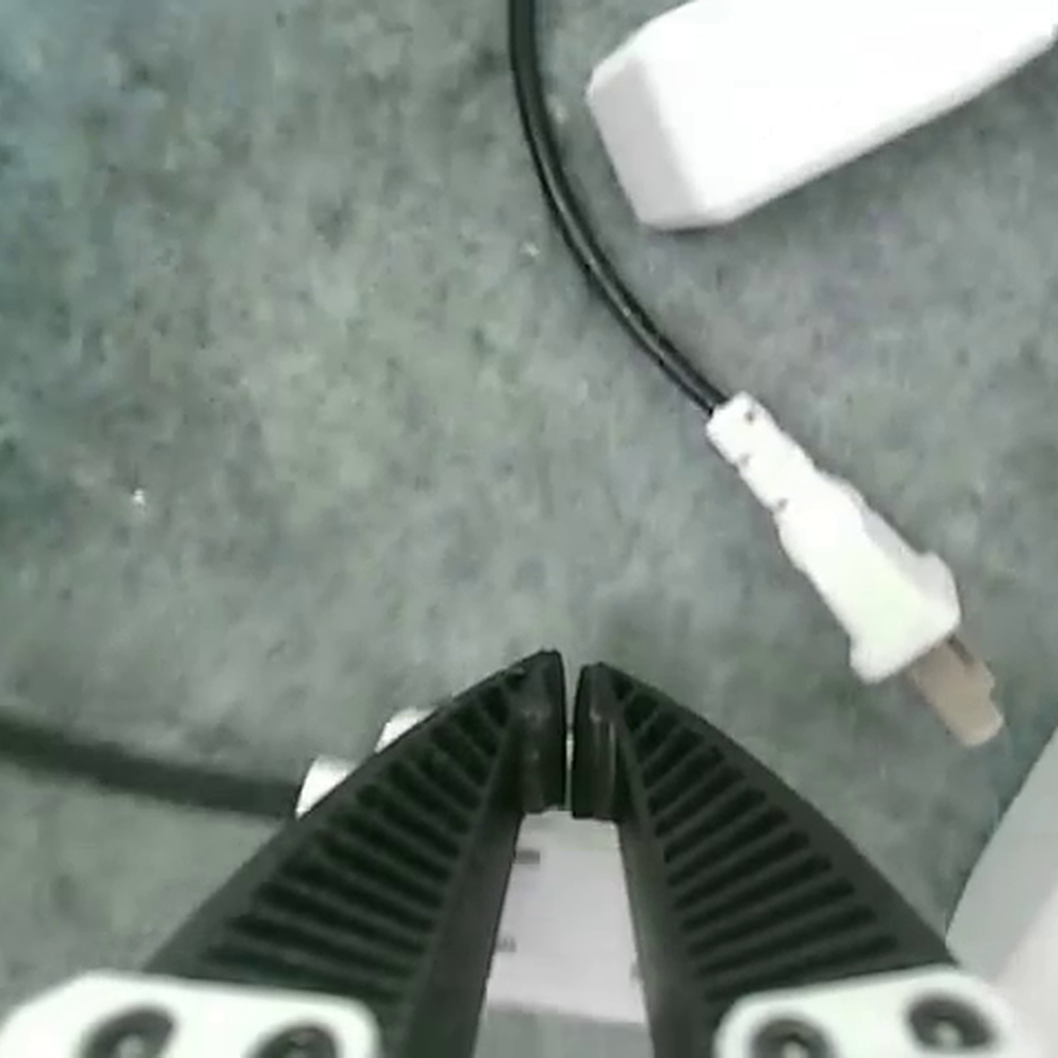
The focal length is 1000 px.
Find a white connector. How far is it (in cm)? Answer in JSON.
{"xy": [889, 594], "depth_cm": 13.3}
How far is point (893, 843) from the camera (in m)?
0.155
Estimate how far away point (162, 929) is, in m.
0.142
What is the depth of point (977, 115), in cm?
14.5
